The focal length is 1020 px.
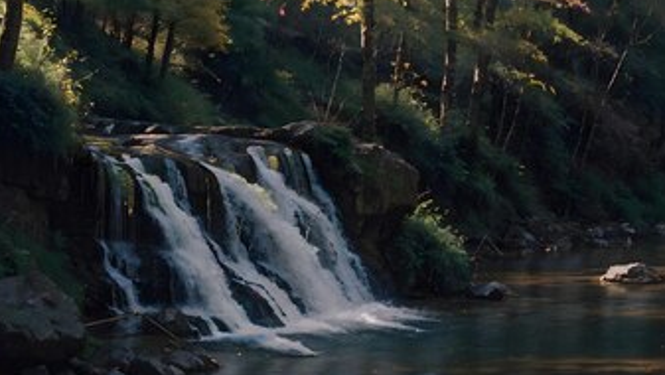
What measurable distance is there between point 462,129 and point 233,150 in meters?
12.7

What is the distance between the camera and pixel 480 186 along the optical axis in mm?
29084

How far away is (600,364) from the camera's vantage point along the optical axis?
40.4ft

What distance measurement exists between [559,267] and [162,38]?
17067 mm

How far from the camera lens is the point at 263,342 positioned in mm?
13923

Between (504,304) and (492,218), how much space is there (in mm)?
12161

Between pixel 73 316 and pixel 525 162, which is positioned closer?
pixel 73 316

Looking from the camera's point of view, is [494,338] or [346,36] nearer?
[494,338]

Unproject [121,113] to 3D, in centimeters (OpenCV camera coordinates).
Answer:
(-611, -217, 3056)

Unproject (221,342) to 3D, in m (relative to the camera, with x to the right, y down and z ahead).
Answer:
(-1.44, 2.03, 13.74)

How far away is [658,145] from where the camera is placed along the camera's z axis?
43.6m

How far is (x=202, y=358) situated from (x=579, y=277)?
42.0ft

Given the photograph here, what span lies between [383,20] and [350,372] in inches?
698

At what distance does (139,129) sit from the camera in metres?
23.5

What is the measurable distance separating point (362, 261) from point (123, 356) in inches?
343

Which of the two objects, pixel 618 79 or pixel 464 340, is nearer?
pixel 464 340

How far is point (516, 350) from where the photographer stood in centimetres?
1340

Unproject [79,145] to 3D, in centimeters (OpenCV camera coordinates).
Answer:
(-362, -62, 1521)

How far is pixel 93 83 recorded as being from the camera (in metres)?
30.5

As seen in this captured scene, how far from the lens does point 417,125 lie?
2913cm

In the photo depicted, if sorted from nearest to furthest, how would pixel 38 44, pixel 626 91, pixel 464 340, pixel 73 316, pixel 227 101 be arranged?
pixel 73 316, pixel 464 340, pixel 38 44, pixel 227 101, pixel 626 91

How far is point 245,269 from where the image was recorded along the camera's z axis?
16488 mm

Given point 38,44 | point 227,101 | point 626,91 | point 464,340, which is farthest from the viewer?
point 626,91
